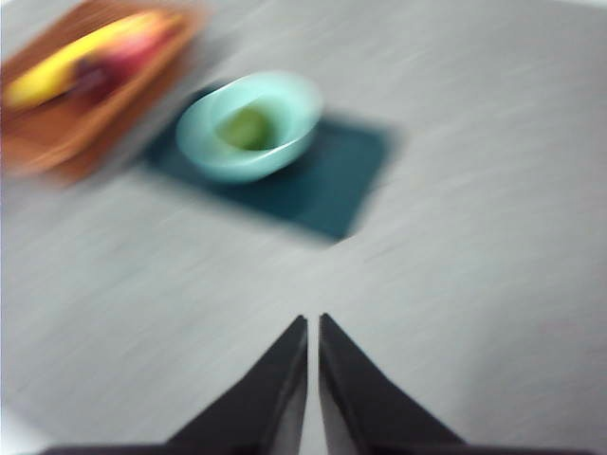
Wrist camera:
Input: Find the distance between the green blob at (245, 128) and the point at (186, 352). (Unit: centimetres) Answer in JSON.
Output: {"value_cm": 21.9}
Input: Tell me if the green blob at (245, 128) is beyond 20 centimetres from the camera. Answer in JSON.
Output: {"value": true}
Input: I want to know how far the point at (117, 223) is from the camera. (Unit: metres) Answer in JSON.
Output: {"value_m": 0.442}
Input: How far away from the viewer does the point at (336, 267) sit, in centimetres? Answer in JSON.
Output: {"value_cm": 39.9}
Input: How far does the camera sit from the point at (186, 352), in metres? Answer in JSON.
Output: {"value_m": 0.360}
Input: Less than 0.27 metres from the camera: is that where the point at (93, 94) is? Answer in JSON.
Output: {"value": false}
